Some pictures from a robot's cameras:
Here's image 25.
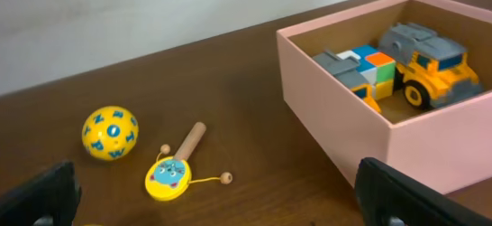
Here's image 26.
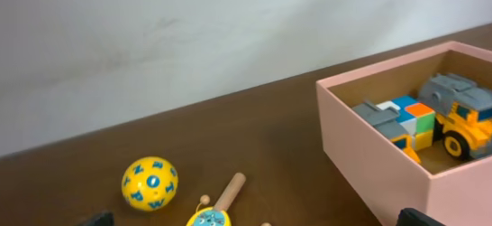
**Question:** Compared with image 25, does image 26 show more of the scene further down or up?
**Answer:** Up.

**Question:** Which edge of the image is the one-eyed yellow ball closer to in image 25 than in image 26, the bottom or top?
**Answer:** Top.

